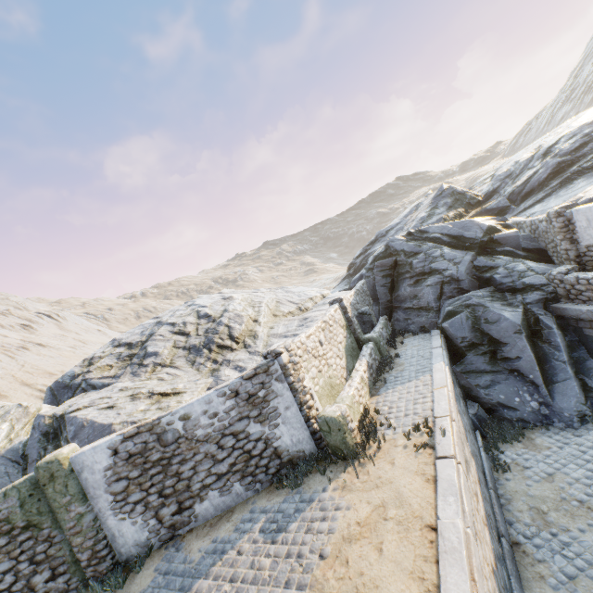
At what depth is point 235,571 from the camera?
18.9 feet

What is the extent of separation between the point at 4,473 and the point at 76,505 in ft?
18.2

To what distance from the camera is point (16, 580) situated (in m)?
6.96

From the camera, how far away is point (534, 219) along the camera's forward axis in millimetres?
12531

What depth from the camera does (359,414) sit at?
8.88 m

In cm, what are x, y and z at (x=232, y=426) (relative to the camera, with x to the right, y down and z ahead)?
(-169, 341, 776)

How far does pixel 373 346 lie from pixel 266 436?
20.8 ft

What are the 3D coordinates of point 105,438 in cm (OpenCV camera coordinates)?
(-482, 358, 747)

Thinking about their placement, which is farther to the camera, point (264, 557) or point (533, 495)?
point (533, 495)

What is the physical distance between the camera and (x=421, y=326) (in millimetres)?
14062

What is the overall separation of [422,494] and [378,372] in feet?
19.2

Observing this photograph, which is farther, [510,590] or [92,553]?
[92,553]

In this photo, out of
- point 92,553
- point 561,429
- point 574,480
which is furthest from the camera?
point 561,429

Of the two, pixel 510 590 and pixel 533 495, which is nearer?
pixel 510 590

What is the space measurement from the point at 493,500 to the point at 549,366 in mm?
5182

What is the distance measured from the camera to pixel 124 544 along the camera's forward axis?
7.30 m

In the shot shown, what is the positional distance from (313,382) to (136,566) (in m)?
5.98

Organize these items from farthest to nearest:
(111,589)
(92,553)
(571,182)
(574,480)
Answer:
(571,182)
(574,480)
(92,553)
(111,589)

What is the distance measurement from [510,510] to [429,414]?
3434 millimetres

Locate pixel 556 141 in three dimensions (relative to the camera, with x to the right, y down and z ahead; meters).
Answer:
(16.71, -9.98, 19.06)

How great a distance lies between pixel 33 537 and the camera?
7.02 metres

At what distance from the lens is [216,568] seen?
6.03m

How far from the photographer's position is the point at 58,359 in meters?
40.5
